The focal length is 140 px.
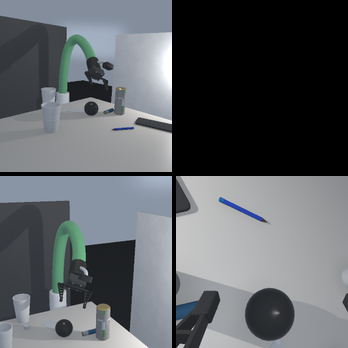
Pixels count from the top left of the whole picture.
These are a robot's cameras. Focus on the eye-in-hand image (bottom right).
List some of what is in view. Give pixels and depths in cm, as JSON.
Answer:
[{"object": "ball", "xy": [269, 314], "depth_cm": 15.9}, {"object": "pencil", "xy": [241, 209], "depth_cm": 26.4}]

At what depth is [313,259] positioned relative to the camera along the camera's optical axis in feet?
0.970

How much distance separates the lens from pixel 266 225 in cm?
28.1

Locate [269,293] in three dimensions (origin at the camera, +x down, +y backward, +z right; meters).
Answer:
(0.041, -0.177, 0.009)

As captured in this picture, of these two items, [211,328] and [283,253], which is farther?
[283,253]

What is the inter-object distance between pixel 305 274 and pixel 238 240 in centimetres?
15.0

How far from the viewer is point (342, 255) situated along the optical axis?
0.331 m

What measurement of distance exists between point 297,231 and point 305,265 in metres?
0.080

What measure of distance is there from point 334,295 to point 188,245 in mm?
293

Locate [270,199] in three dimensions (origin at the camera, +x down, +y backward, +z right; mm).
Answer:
(-139, -307, 18)

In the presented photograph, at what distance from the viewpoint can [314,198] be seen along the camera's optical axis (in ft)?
1.196

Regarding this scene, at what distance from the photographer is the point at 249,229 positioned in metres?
0.265

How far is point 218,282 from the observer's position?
21.6 centimetres

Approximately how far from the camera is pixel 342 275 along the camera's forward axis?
0.306 meters

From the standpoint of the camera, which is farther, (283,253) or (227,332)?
(283,253)

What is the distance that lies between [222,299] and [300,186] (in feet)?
1.108

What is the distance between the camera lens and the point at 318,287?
276mm
